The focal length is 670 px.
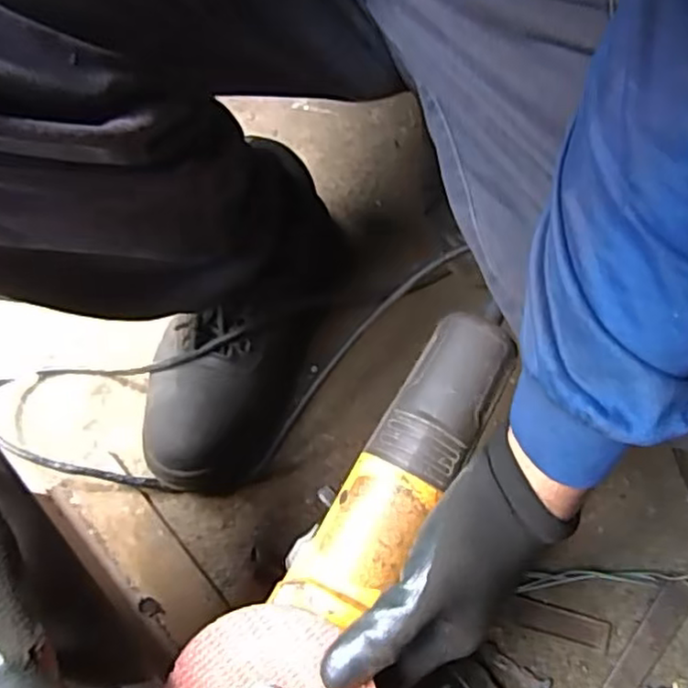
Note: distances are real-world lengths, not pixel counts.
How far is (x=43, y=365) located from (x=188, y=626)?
277 mm

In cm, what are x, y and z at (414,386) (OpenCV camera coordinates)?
(4.2, 2.5, 38.4)

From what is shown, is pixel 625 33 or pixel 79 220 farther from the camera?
pixel 79 220

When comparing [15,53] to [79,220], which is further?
[79,220]

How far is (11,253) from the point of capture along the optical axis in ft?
1.07

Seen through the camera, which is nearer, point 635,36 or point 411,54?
point 635,36

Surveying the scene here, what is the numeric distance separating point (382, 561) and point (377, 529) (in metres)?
0.02

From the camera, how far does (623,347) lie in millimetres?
273

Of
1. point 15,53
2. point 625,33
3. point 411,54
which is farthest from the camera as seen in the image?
point 411,54

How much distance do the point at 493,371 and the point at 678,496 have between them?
1.041ft

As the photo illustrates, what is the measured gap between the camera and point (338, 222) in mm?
701

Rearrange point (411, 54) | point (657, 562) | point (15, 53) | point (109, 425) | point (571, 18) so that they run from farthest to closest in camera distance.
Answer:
point (109, 425) → point (657, 562) → point (411, 54) → point (571, 18) → point (15, 53)

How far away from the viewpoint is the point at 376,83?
0.43m

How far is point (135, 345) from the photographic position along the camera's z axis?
0.64 metres

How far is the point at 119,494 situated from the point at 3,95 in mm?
446

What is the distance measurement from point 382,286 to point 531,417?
38.4 cm

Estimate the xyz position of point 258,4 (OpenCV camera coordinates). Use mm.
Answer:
(-36, -150, 324)

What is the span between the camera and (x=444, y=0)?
323 mm

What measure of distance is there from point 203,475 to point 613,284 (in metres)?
0.40

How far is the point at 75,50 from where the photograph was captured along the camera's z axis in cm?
25.0

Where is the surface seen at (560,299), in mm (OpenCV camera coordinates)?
(98, -20, 296)

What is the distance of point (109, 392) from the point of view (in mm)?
668

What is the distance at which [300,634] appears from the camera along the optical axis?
32.1 cm
